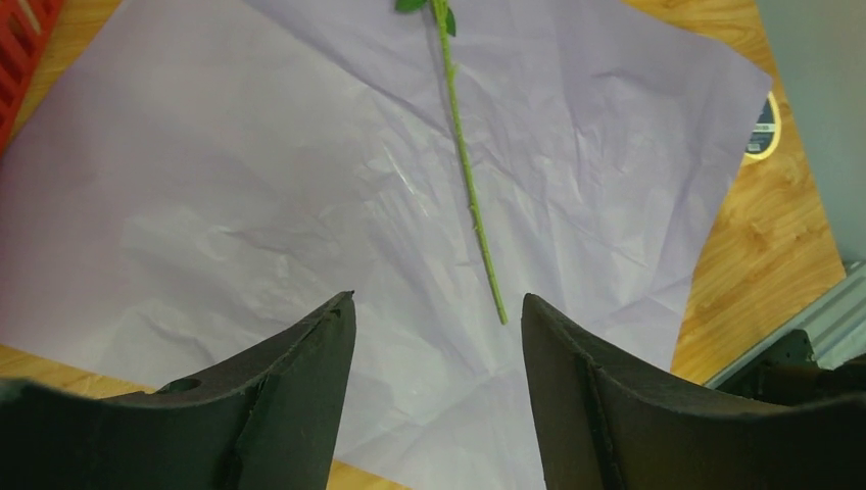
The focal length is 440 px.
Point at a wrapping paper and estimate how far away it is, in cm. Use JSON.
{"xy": [233, 181], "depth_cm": 31.5}
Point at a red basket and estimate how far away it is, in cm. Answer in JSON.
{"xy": [28, 35], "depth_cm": 25.6}
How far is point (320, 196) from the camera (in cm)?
33.8
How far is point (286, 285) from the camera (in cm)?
31.6
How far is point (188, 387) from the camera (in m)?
0.072
